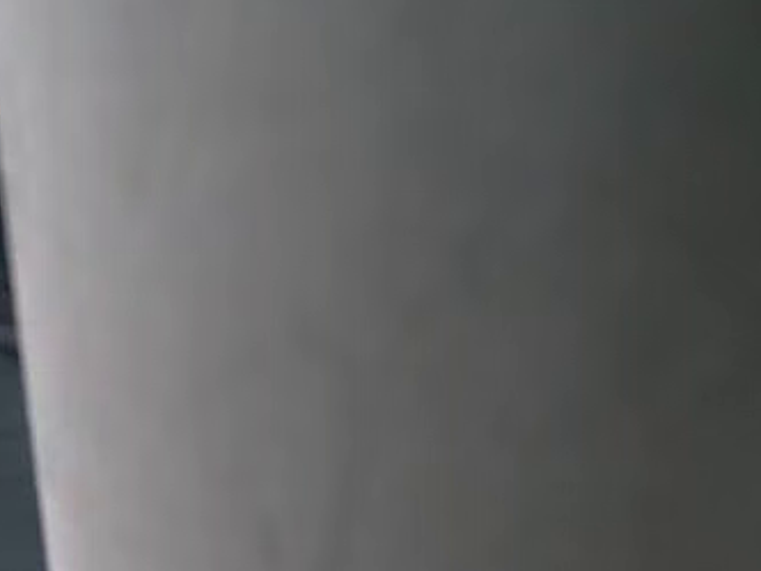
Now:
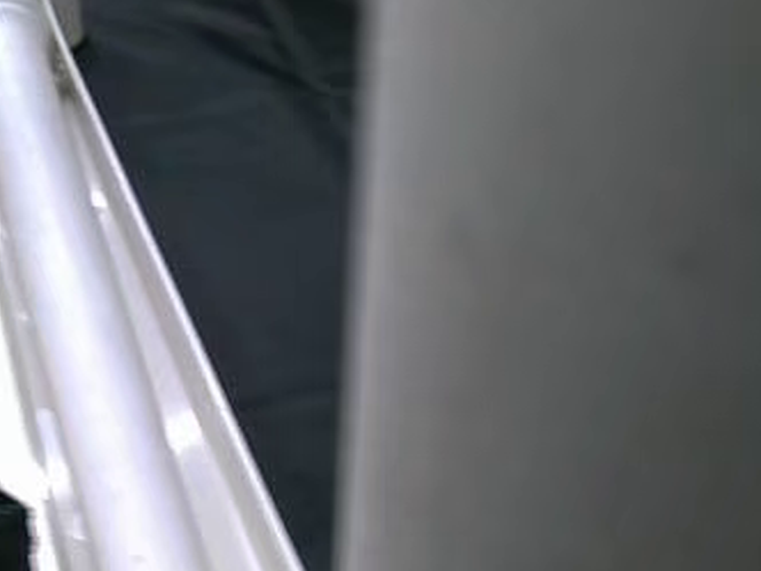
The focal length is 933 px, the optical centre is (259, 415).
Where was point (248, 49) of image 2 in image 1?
hidden
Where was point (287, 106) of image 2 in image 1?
hidden
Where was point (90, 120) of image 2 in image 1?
out of view
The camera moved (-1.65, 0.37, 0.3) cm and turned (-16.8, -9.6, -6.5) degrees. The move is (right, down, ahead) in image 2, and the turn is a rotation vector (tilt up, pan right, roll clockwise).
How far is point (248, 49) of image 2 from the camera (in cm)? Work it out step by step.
Same point in image 1: hidden, so can't triangulate
Estimated depth: about 46.7 cm
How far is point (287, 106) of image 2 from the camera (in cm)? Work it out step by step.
Same point in image 1: hidden, so can't triangulate
Estimated depth: about 42.1 cm
